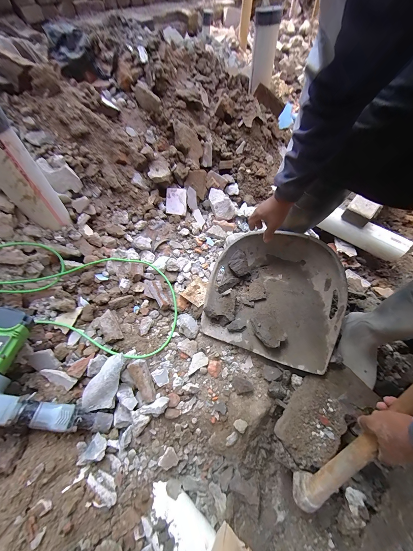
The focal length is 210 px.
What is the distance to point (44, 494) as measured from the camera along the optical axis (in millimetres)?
459

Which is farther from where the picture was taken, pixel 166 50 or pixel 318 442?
pixel 166 50

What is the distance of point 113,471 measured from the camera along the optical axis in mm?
513

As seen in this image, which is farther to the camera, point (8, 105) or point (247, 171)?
point (247, 171)

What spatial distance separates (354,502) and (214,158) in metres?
1.311

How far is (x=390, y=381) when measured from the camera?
2.059 feet

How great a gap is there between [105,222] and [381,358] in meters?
1.039

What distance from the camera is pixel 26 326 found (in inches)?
21.36

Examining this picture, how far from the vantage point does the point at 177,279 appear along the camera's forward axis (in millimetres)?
783

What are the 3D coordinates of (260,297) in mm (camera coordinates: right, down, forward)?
(185, 74, 725)

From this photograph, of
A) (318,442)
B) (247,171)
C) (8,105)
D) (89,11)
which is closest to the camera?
(318,442)

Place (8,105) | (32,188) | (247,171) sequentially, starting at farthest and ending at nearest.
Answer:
1. (247,171)
2. (8,105)
3. (32,188)

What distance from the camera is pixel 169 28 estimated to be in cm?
150.7

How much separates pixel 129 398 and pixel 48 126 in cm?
91.1

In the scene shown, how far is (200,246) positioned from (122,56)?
94.1cm

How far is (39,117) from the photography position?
71.1cm

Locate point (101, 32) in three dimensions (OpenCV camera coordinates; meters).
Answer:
(-0.505, -1.169, 1.029)

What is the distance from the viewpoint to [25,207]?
63.1 cm

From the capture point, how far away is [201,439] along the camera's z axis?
0.580 meters

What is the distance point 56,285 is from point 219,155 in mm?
955

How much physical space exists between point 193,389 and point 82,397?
0.288 meters

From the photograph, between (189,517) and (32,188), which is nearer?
(189,517)

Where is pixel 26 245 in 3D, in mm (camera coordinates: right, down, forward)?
(-543, -90, 643)
